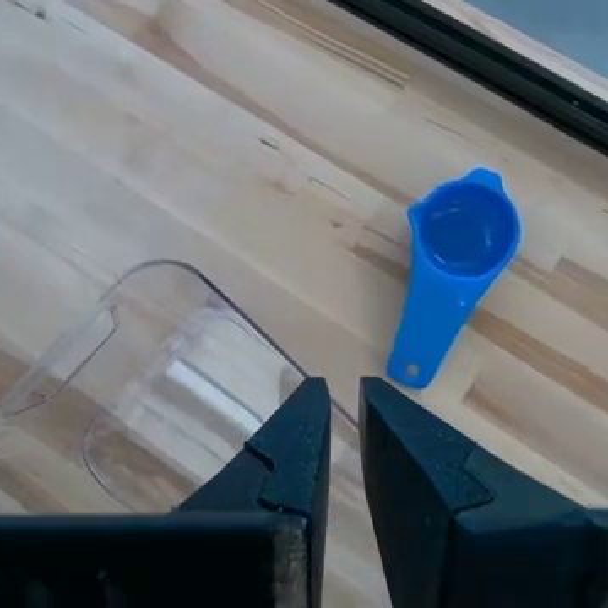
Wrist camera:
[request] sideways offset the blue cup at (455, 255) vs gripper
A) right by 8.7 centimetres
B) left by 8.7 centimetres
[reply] A) right by 8.7 centimetres
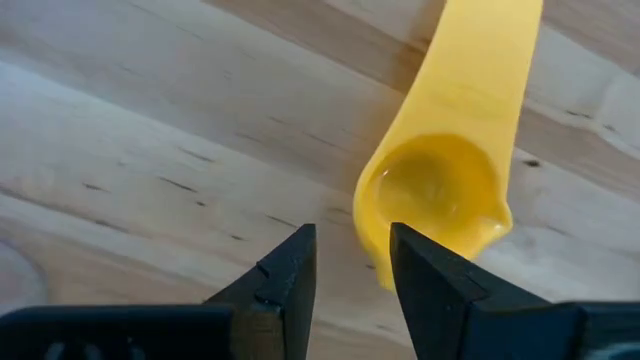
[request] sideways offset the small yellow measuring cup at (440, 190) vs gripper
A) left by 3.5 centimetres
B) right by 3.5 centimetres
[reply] B) right by 3.5 centimetres
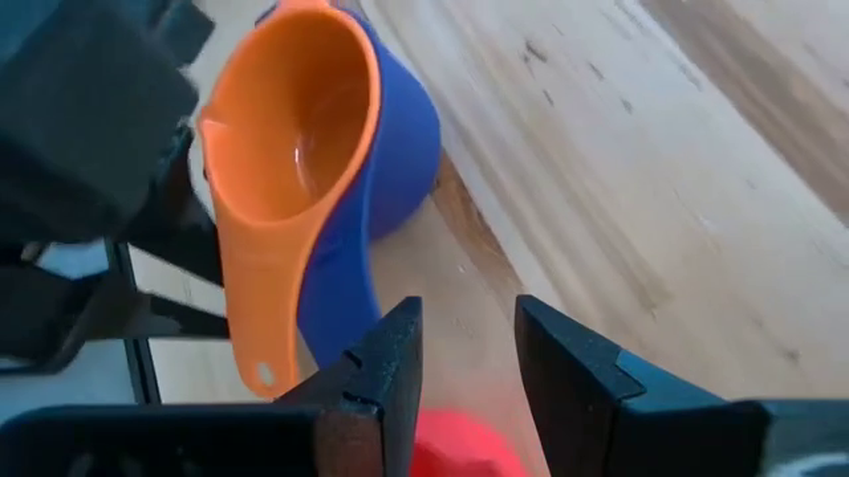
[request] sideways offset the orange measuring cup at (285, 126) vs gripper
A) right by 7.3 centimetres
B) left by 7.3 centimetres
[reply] B) left by 7.3 centimetres
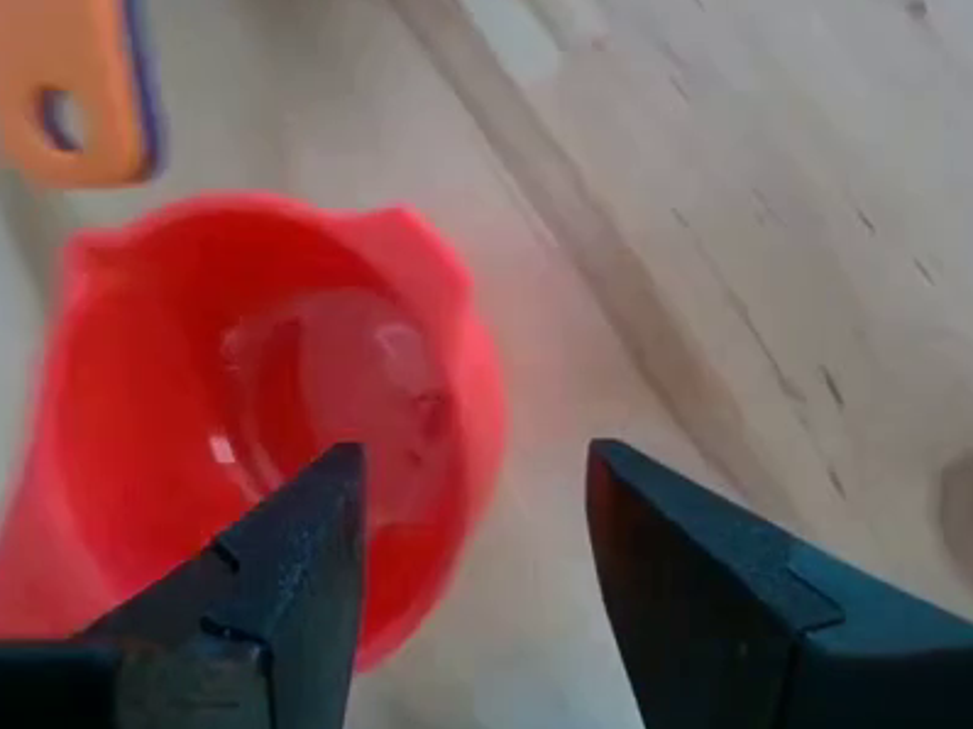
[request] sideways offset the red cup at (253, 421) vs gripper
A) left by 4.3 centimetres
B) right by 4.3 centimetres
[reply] A) left by 4.3 centimetres
